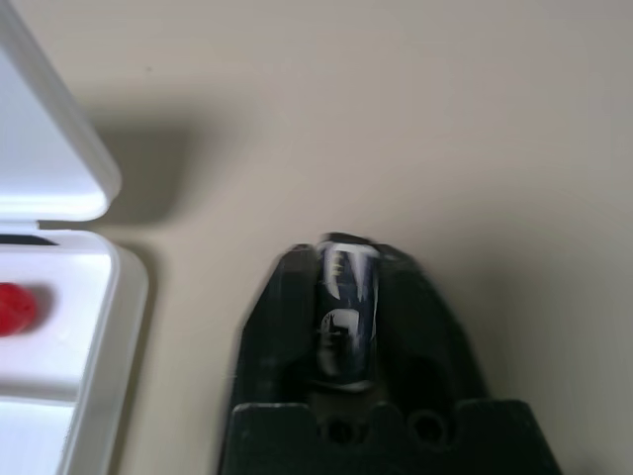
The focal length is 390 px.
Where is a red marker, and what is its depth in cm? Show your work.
Pixel: (18, 307)
Opposite edges: (18, 285), (18, 332)
Span in pixels = 332 - 285 = 47 px
True span: about 1.4 cm
Depth = focal length * true span / span in pixels = 390 * 1.4 / 47 = 11.6 cm
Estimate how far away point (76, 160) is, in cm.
9.7
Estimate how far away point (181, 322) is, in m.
0.12
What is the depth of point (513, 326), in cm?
10.6
